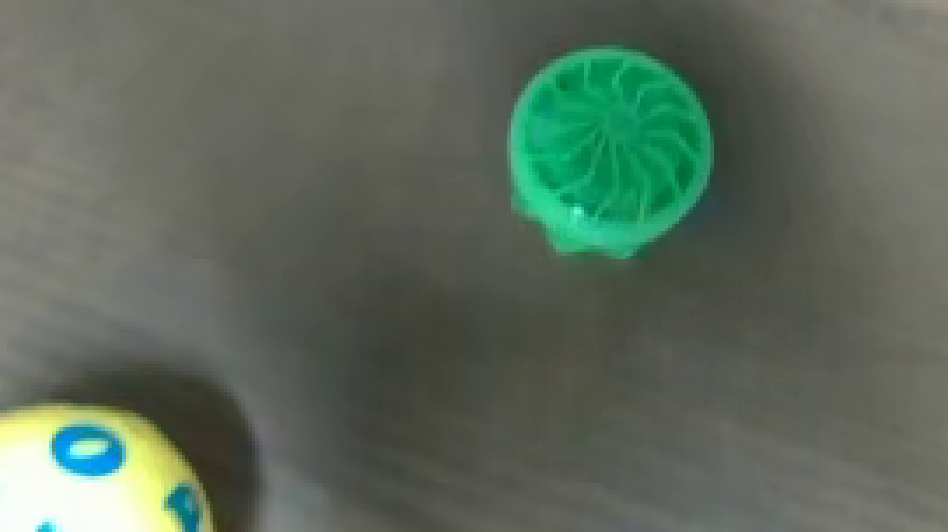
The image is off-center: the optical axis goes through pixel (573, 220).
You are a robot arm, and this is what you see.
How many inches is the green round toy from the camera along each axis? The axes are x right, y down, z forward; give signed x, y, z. (0.3, -0.7, 11.3)
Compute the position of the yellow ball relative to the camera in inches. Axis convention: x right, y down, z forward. (-3.8, 2.0, 8.3)
